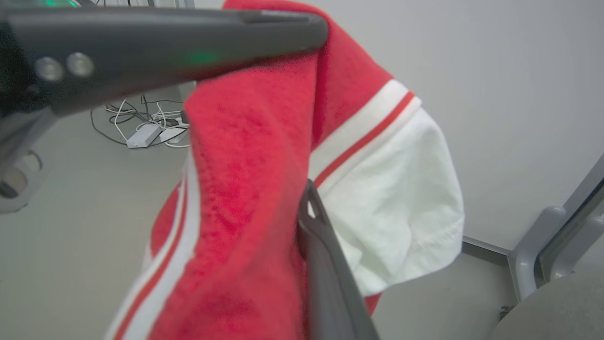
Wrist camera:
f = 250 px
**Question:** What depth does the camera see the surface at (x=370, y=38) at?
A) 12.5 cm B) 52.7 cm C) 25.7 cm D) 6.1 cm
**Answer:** B

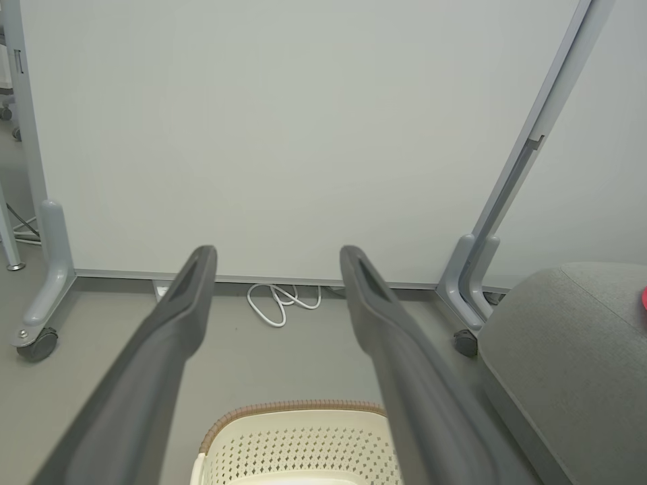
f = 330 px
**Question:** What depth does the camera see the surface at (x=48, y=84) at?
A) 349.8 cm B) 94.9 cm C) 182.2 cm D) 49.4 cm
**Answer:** D

